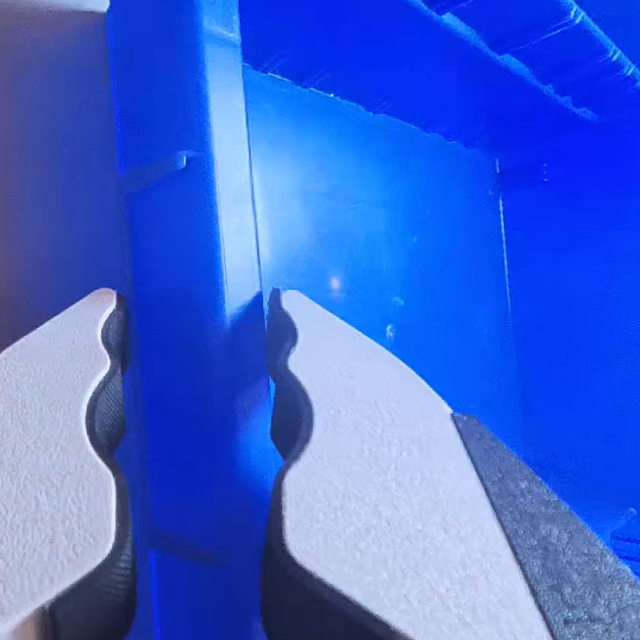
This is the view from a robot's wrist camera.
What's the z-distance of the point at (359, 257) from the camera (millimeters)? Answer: 250 millimeters
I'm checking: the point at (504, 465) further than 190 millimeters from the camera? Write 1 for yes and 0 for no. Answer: 0
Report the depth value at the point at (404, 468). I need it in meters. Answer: 0.087 meters
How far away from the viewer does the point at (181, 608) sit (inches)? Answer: 5.0 inches
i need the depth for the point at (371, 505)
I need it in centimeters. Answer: 8.1 centimeters
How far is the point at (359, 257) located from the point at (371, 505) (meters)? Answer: 0.176 meters
